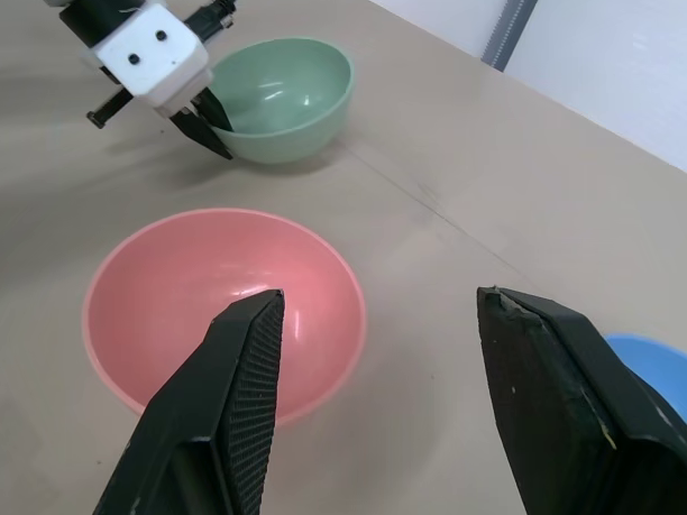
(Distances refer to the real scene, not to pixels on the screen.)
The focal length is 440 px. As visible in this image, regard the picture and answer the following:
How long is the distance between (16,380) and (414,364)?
0.785 ft

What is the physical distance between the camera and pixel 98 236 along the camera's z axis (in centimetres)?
32.4

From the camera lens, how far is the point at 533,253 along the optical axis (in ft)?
1.313

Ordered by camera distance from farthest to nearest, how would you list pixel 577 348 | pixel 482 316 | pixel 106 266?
pixel 106 266 → pixel 482 316 → pixel 577 348

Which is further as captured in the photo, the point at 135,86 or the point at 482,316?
the point at 135,86

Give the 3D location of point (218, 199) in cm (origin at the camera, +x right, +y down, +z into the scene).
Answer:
(-10.3, -4.8, 36.2)

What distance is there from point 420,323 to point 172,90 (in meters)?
0.226

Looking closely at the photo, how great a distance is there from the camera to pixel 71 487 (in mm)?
230

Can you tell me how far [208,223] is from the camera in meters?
0.277

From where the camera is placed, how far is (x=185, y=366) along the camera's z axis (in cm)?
6.8

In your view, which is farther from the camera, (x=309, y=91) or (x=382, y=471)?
(x=309, y=91)

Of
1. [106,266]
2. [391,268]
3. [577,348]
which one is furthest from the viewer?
[391,268]

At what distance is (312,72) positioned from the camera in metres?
0.422

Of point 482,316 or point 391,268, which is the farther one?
point 391,268

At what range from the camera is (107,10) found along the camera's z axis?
0.259m

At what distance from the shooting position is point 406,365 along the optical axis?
0.943 feet

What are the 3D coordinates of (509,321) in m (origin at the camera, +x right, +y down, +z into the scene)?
(0.030, 0.012, 0.082)

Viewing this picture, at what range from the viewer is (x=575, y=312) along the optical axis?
7.6 centimetres

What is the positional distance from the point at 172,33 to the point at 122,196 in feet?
0.476

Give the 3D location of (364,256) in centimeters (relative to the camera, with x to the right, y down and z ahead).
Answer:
(1.6, -0.1, 35.0)

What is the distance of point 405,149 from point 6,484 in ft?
1.320

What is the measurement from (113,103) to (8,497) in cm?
26.3

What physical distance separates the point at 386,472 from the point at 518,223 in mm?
273
